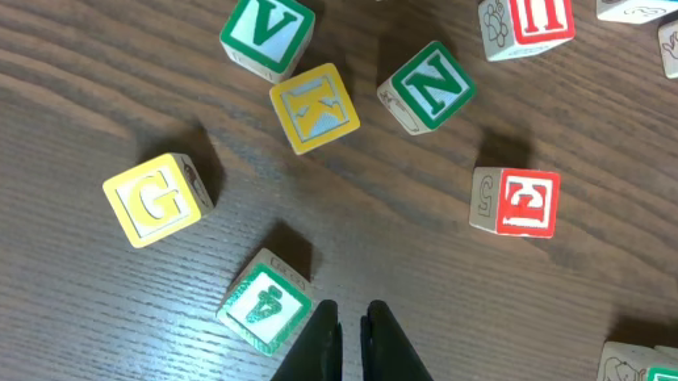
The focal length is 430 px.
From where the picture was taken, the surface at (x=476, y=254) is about 22 centimeters away.
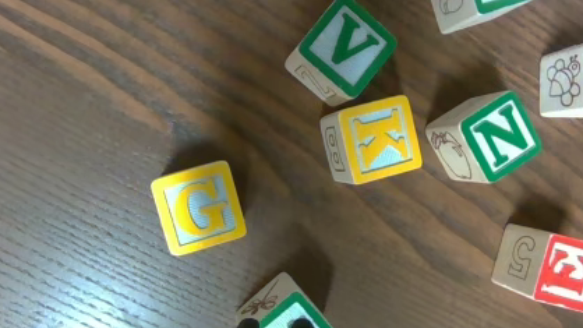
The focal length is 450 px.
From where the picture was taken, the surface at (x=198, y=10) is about 20 centimeters away.
